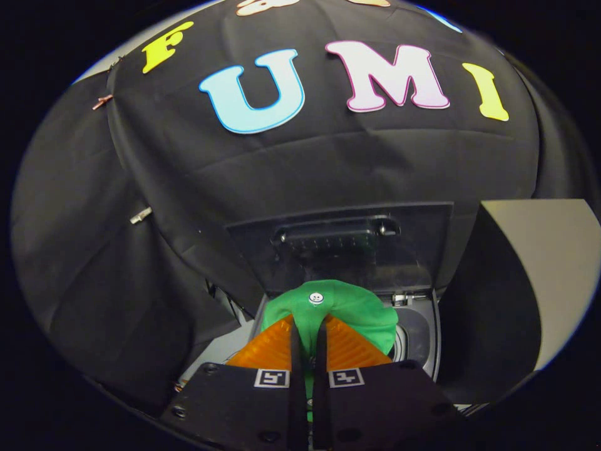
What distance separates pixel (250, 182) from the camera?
27.1 in

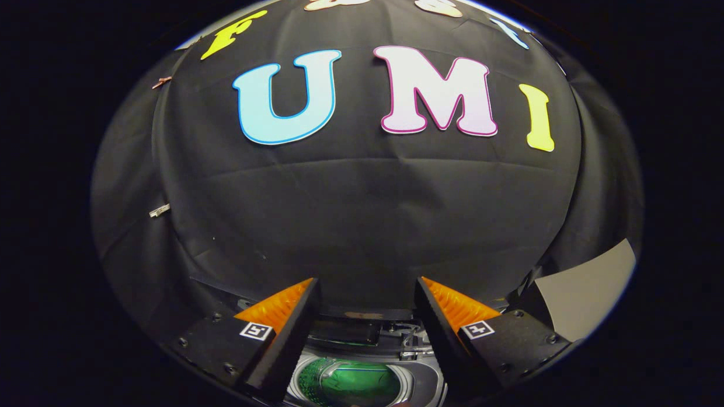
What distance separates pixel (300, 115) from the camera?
17.0 in

